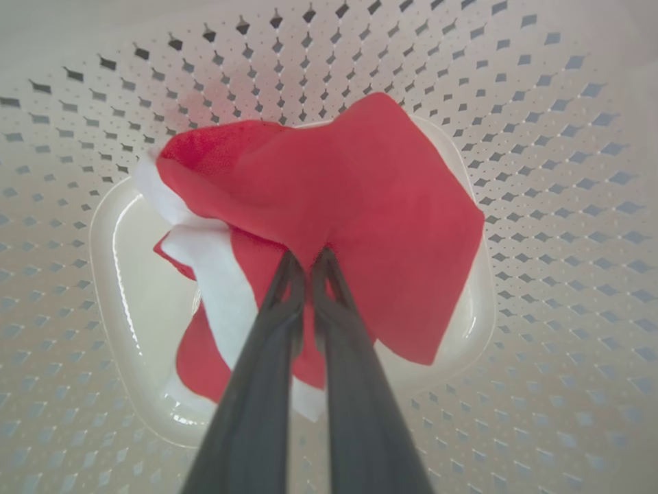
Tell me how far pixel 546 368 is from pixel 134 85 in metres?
0.27

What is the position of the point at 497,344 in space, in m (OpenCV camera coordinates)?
(0.120, 0.069, 0.246)

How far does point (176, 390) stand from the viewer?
22.6 centimetres

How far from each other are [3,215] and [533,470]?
0.28 metres

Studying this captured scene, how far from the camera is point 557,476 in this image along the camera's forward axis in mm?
161

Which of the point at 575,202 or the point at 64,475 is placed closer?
the point at 64,475

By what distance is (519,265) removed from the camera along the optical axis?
0.23m

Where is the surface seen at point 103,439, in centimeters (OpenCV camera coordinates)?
(-11.6, 10.0, 16.9)

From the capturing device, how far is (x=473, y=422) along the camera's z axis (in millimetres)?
209

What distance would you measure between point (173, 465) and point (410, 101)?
0.843 ft

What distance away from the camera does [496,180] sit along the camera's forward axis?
0.743 feet

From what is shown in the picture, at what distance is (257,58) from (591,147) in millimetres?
163

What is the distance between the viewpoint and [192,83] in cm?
15.2

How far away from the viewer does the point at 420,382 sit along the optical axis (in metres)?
0.25

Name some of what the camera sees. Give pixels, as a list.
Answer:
- red garment (373, 206)

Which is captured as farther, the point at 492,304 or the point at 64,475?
the point at 492,304

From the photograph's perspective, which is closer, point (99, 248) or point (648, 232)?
point (648, 232)

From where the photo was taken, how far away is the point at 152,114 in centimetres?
16.5
